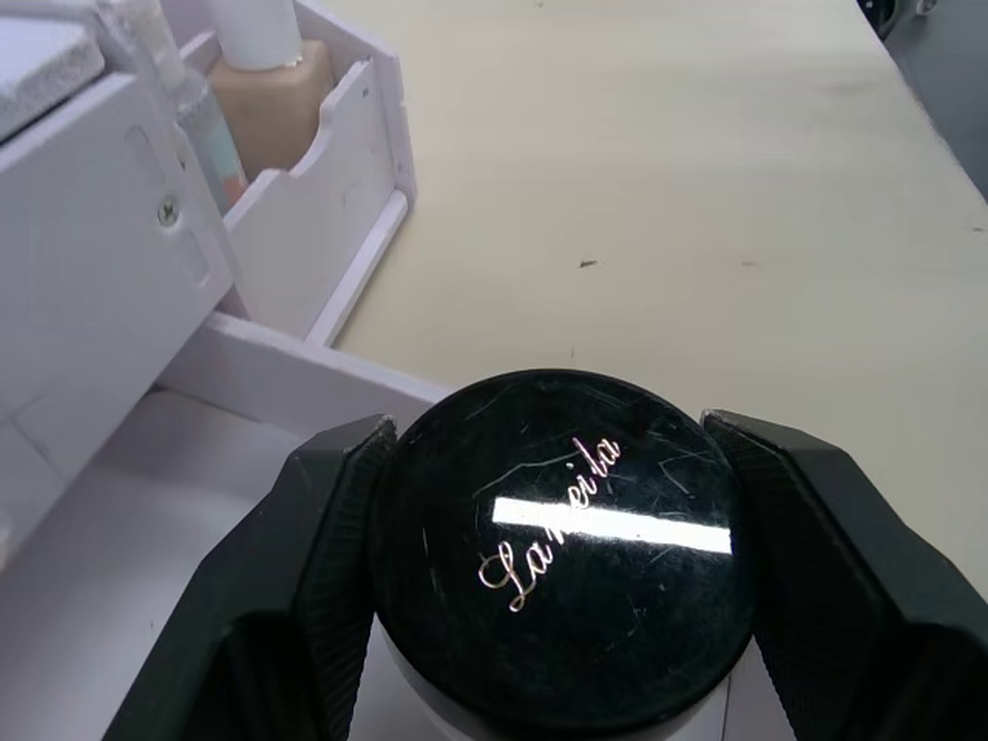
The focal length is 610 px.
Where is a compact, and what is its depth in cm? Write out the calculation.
Pixel: (565, 542)
Endpoints: (370, 571), (746, 536)
Size in pixels = √((746 - 370)² + (571 - 536)²) = 378 px
Real size ≈ 4.6 cm
Depth = focal length × real size / size in pixels = 610 × 4.6 / 378 = 7.4 cm
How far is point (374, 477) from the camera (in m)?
0.08
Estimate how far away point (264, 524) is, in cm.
6.5
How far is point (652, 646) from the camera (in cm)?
6.6
